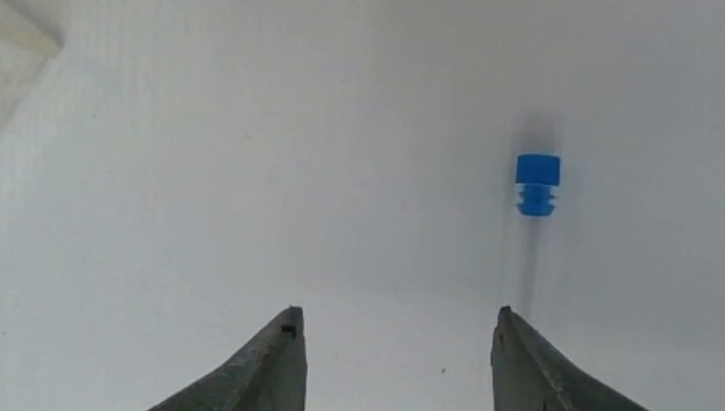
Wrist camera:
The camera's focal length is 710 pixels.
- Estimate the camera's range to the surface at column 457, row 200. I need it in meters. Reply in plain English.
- The distance between the lens and the surface at column 457, row 200 is 0.213 meters.
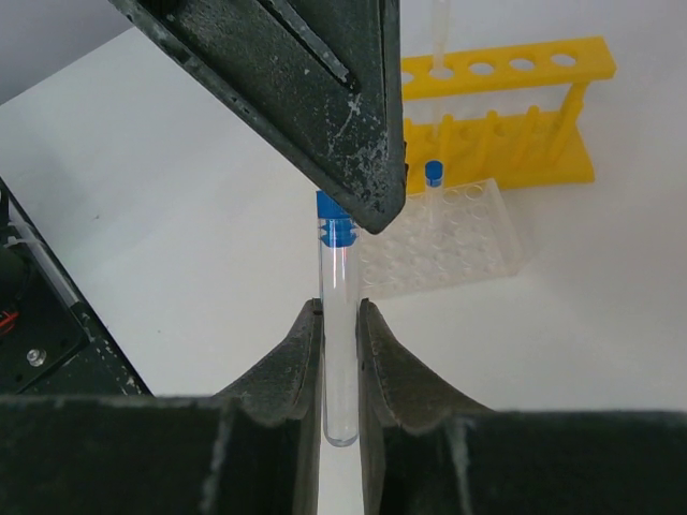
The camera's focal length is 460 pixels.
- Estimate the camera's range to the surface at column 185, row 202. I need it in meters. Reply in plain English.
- The distance between the lens and the surface at column 185, row 202 is 0.442 meters.
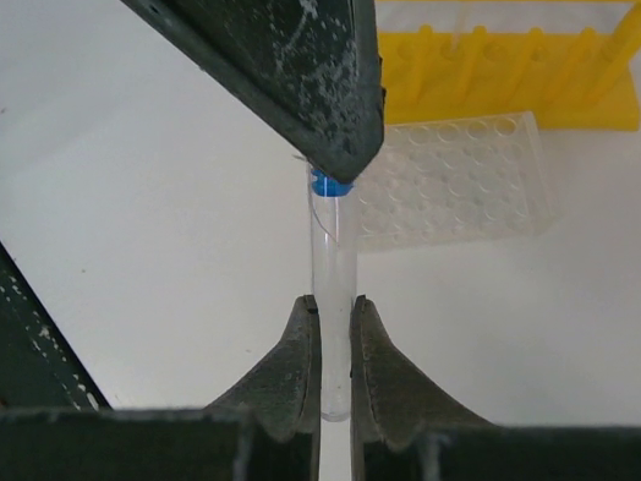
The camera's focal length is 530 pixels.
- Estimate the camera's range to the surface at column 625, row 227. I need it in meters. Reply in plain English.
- The distance between the lens and the surface at column 625, row 227 is 0.345 meters.
